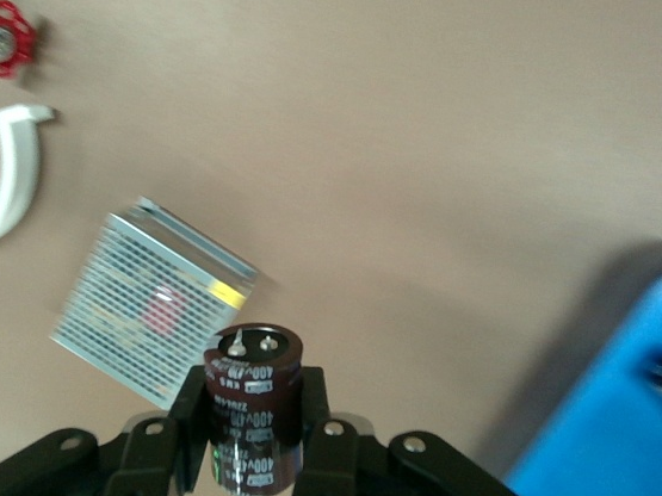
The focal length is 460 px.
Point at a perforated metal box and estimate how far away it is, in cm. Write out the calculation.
Position in the image: (155, 307)
Opposite edges: (105, 372), (195, 230)
Span in pixels = √((195 − 105)² + (372 − 230)²) = 168 px
Physical span ≈ 12.2 cm
Distance = focal length × physical span ÷ span in pixels = 460 × 12.2 ÷ 168 = 33.4 cm
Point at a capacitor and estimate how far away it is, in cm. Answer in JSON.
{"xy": [252, 408], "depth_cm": 12.8}
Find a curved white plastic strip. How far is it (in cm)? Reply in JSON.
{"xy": [1, 188], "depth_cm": 31.9}
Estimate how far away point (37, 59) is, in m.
0.317
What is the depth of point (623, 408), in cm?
31.6
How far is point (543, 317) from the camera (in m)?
0.311
